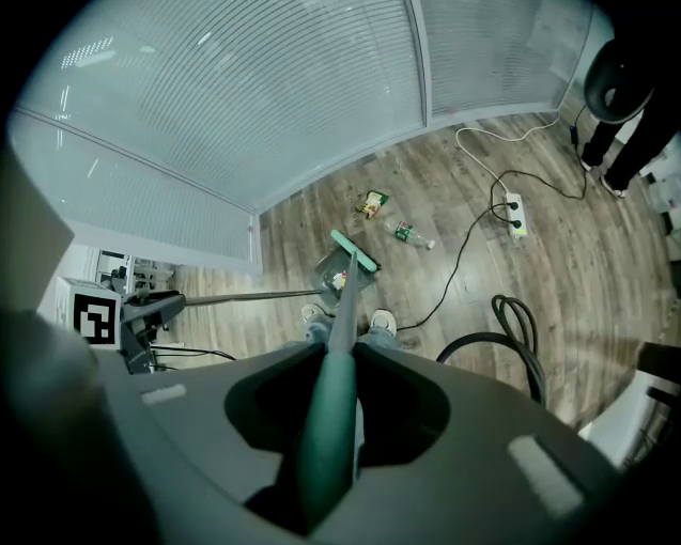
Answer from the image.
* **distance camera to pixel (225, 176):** 71 centimeters
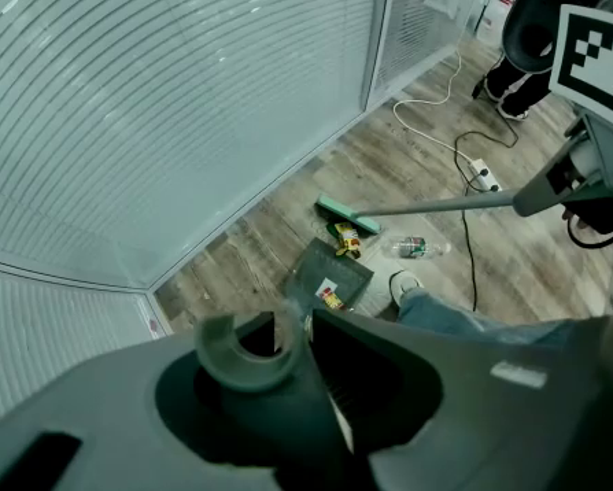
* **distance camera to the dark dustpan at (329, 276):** 72 centimeters
